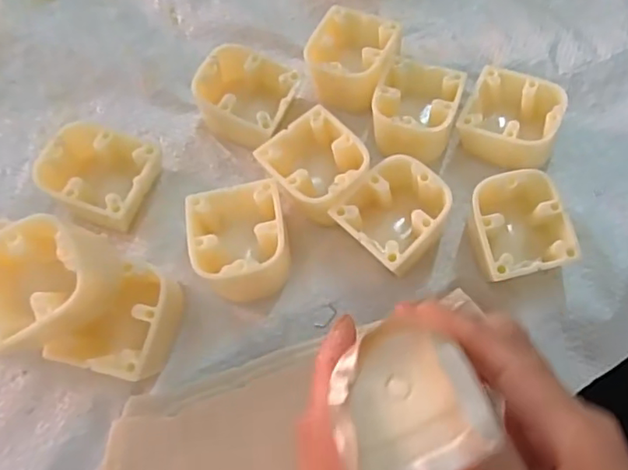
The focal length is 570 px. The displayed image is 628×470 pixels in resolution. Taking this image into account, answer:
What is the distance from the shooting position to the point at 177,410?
0.920ft

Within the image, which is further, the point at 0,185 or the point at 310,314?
the point at 0,185

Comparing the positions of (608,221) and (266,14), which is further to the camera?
(266,14)

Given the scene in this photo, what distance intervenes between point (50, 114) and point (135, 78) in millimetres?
58

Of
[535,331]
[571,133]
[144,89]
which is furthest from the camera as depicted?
[144,89]

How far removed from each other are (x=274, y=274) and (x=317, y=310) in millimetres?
32

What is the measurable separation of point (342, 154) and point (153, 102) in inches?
5.53

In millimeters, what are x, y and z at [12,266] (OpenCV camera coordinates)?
(-134, 14, 285)

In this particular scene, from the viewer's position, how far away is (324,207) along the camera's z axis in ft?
1.029

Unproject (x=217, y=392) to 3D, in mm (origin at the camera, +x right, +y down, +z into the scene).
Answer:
(-43, 74, 282)

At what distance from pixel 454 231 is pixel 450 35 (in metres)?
0.150

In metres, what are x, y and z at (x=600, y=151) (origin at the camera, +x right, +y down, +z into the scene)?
(0.179, -0.053, 0.337)

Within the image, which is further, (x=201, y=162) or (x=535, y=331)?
(x=201, y=162)

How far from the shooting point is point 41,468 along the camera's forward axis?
0.991 feet

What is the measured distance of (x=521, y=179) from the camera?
0.302 metres

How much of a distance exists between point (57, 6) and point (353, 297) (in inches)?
11.69

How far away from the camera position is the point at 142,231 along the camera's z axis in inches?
14.03

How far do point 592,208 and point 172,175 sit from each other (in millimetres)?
256

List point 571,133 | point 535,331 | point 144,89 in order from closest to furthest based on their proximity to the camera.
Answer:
1. point 535,331
2. point 571,133
3. point 144,89

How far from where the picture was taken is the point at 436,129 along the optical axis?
12.95 inches

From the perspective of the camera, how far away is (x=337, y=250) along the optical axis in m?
0.335

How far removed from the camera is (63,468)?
0.301 meters

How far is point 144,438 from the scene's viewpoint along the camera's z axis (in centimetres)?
27.7
